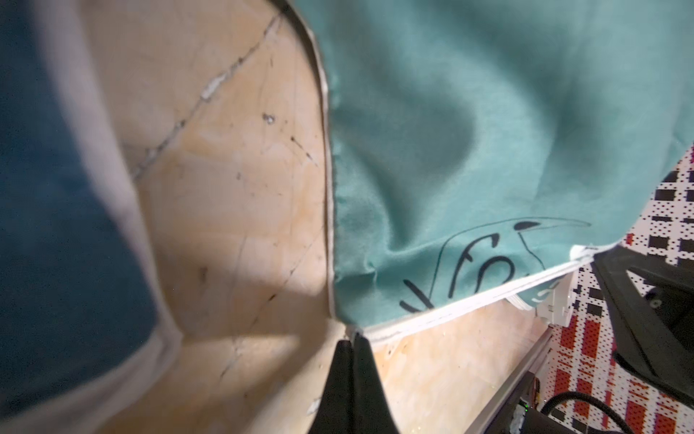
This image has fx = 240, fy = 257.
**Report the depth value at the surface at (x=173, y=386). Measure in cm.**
I'd estimate 6.9 cm.

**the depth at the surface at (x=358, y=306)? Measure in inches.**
About 4.1 in.

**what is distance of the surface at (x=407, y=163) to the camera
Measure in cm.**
The surface at (x=407, y=163) sits about 8.2 cm away.

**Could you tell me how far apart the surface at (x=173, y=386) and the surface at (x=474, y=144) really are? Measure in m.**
It's about 0.110 m.

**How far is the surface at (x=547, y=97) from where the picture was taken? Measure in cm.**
7.3 cm or so.

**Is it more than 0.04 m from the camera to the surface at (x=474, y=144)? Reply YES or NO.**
YES

